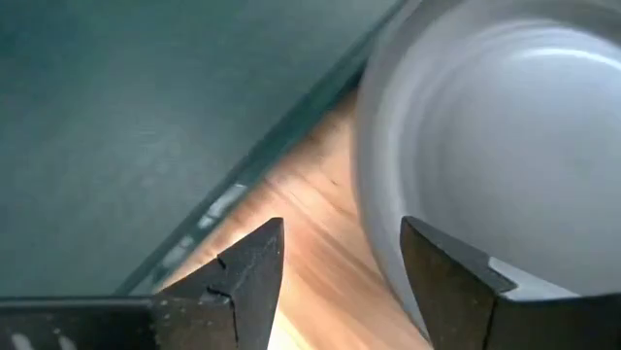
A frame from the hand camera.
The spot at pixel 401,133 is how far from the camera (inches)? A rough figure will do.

approx. 7 inches

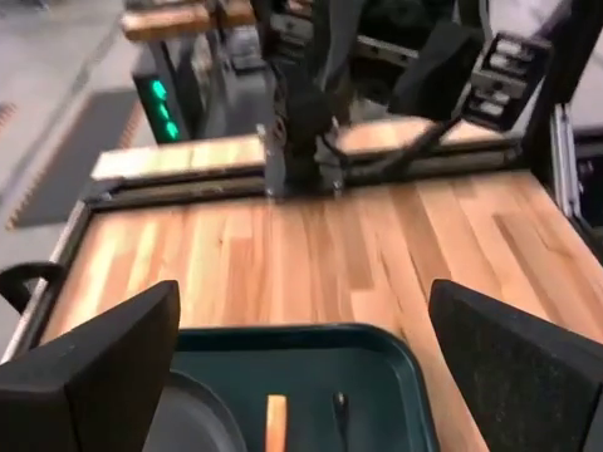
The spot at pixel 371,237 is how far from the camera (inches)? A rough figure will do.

approx. 23 inches

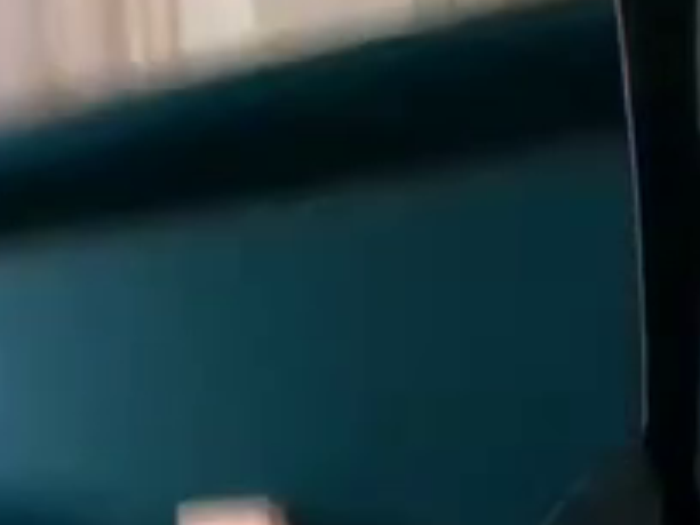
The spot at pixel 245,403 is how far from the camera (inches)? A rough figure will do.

approx. 8 inches

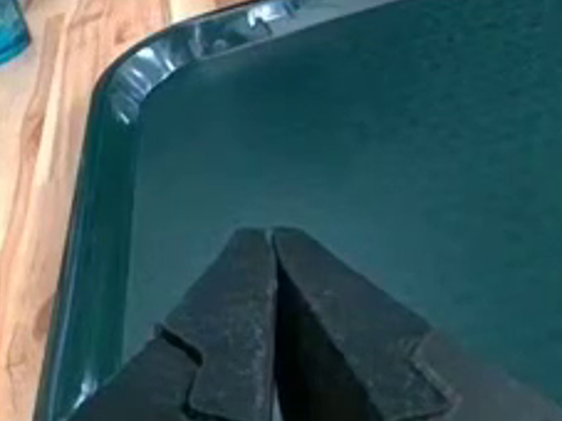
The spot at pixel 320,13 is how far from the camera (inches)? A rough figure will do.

approx. 19 inches

